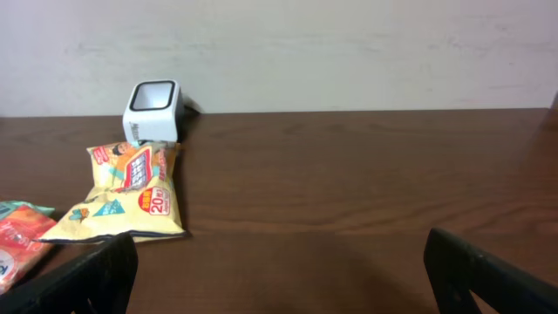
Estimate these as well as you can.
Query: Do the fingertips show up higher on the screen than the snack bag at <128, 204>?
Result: No.
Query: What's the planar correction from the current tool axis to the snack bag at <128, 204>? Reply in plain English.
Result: Move 158 millimeters left and 101 millimeters down.
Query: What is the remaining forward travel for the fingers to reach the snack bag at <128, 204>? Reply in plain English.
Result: Around 178 millimeters to go.
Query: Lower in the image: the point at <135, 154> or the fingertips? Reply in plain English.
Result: In the image, the fingertips appear lower than the point at <135, 154>.
